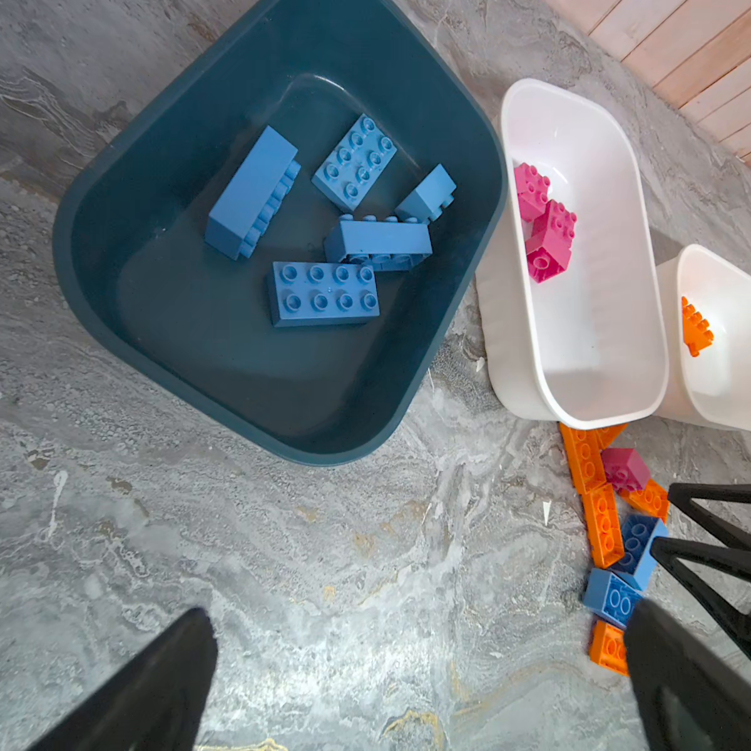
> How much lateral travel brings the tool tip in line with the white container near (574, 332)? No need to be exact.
Right 15 cm.
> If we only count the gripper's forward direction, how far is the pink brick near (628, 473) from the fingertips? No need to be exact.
24 cm.
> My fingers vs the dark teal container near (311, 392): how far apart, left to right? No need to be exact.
Left 6 cm.
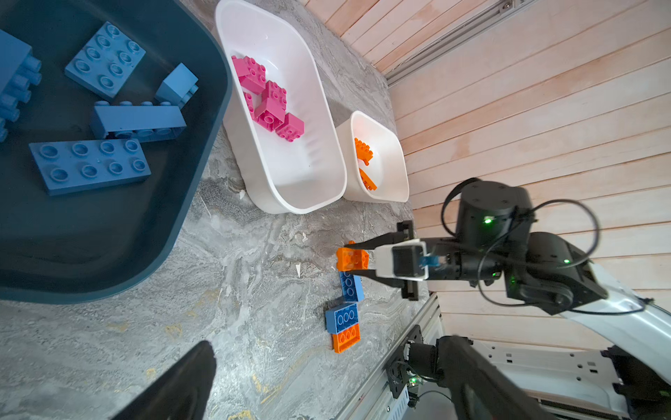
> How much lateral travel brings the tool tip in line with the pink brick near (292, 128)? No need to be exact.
Left 5 cm.
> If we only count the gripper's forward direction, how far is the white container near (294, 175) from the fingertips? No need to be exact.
31 cm.
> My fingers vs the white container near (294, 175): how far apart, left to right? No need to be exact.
Left 5 cm.
